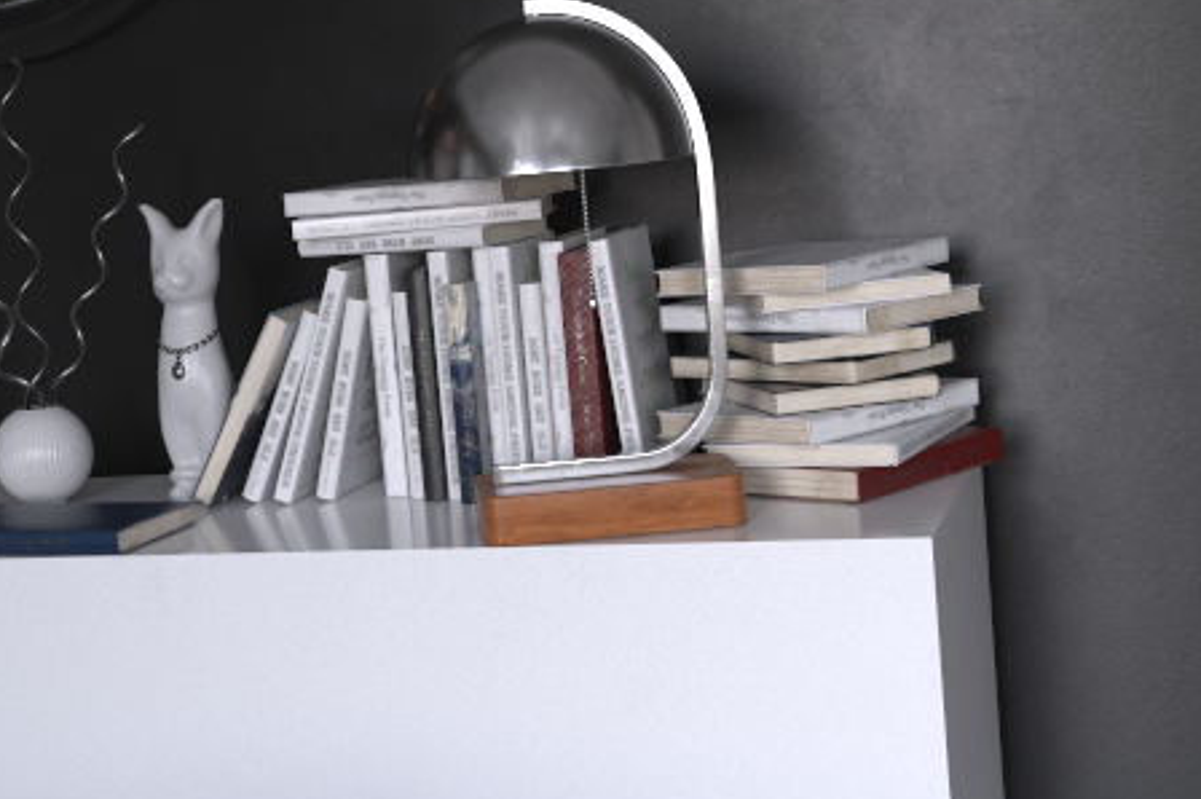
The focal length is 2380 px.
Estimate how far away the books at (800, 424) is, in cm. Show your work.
Opposite edges: (662, 435), (977, 402)
Real size: about 38.0 cm
Size in the image = sqrt((977 - 662)^2 + (435 - 402)^2) = 317 px
Distance = focal length * real size / size in the image = 2380 * 38.0 / 317 = 285.3 cm
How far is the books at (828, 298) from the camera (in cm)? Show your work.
Opposite edges: (727, 304), (952, 281)
Real size: about 27.2 cm
Size in the image = sqrt((952 - 727)^2 + (304 - 281)^2) = 226 px
Distance = focal length * real size / size in the image = 2380 * 27.2 / 226 = 286.4 cm
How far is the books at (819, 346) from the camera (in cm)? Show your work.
Opposite edges: (728, 349), (933, 340)
Real size: about 24.5 cm
Size in the image = sqrt((933 - 728)^2 + (349 - 340)^2) = 205 px
Distance = focal length * real size / size in the image = 2380 * 24.5 / 205 = 284.4 cm
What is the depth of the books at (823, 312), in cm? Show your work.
Opposite edges: (663, 323), (980, 304)
Real size: about 38.0 cm
Size in the image = sqrt((980 - 663)^2 + (323 - 304)^2) = 318 px
Distance = focal length * real size / size in the image = 2380 * 38.0 / 318 = 284.4 cm
